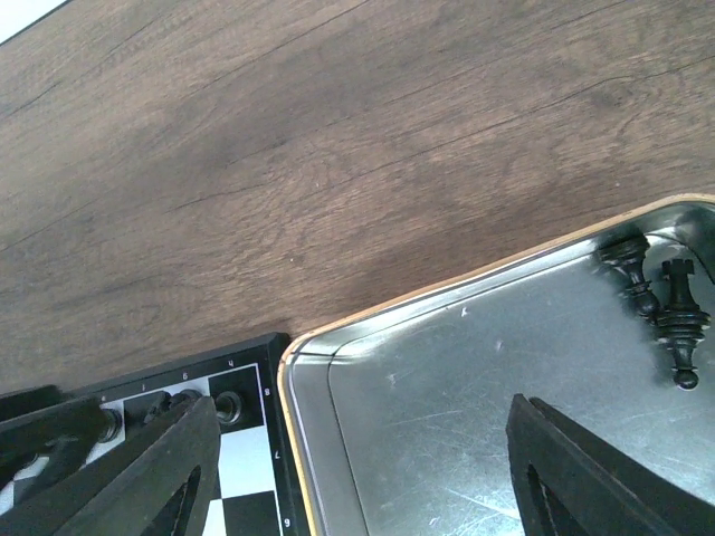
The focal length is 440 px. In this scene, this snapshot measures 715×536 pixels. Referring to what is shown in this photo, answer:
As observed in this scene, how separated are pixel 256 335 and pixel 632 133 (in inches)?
8.91

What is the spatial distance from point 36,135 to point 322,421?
371mm

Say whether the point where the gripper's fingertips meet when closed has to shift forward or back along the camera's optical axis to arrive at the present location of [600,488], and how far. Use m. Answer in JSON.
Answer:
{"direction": "back", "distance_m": 0.034}

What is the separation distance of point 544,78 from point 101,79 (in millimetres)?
350

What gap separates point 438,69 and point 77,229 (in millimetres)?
290

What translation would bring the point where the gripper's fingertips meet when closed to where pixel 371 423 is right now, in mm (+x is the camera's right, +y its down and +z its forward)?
(7, 45, 126)

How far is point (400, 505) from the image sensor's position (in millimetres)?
207

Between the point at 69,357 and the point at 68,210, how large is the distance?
11.8 centimetres

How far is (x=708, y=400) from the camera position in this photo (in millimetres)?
174

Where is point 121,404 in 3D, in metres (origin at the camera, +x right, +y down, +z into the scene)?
(-0.142, 0.083, 0.262)

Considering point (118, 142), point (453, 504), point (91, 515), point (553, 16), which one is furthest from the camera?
point (118, 142)

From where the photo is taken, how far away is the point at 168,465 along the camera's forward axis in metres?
0.073

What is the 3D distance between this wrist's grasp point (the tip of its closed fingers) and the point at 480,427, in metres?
0.128

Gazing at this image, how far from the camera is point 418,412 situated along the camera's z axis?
214mm

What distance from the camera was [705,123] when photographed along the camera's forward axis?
20.0cm

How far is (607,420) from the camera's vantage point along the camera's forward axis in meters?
0.186

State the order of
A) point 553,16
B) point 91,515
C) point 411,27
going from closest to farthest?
point 91,515 → point 553,16 → point 411,27

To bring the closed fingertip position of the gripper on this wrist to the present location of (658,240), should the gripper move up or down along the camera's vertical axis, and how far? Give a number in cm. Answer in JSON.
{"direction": "up", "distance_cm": 4.6}

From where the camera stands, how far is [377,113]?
26.3 centimetres

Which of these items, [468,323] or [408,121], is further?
[408,121]

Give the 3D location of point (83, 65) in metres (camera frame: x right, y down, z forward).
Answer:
(-0.240, -0.179, 0.380)

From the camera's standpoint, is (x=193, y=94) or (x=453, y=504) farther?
(x=193, y=94)

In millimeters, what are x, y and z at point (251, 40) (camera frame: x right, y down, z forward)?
(-75, -165, 314)

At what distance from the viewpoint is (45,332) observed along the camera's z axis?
32.3 centimetres

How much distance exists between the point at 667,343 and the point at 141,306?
0.299 metres

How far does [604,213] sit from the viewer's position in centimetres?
20.7

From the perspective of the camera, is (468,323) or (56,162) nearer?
(468,323)
